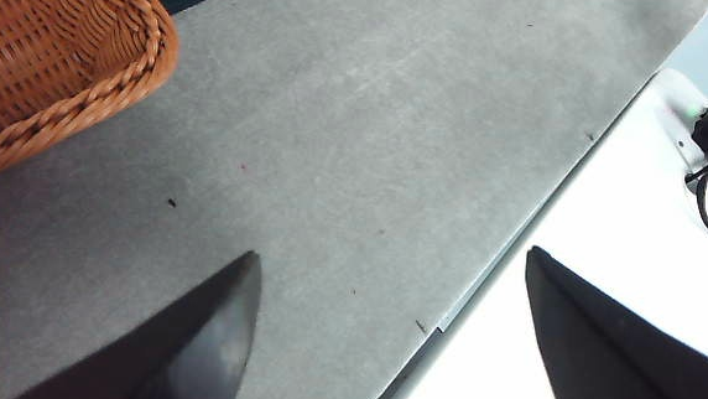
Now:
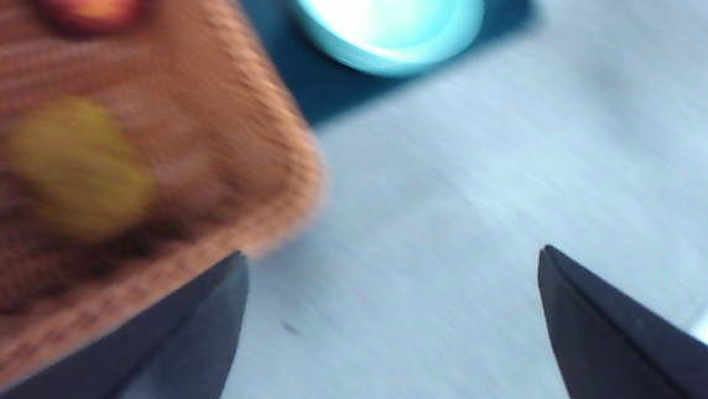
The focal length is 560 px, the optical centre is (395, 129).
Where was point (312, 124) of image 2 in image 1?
[170, 4]
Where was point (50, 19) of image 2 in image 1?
out of view
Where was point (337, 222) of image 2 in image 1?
[207, 97]
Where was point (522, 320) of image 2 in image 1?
[399, 174]
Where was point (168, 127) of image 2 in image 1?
[6, 8]
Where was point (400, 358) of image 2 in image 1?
[283, 215]
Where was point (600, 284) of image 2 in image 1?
on the gripper
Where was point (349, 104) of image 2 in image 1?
out of view
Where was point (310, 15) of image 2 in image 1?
out of view
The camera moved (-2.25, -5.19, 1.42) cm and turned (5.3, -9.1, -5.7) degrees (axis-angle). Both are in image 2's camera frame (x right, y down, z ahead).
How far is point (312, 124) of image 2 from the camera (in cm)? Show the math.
Same point in image 1: (170, 4)
Lens distortion: small
Without the rotation = (170, 4) rotated by (-5.3, 9.1, 5.7) degrees = (281, 46)
Shift in y = 46 - 124 = -78 px
Pixels from centre = 46 - 129 = -83 px
Depth = (focal length * move down - pixels from centre * move ahead) / shift = (560 * (-5.19) - (-83) * 1.42) / (-78) = (-2906.4 - (-117.86)) / (-78) = -2788.54 / (-78) = 35.8 cm
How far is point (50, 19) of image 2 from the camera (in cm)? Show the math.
Same point in image 1: out of view, so can't triangulate
Depth: about 30.1 cm
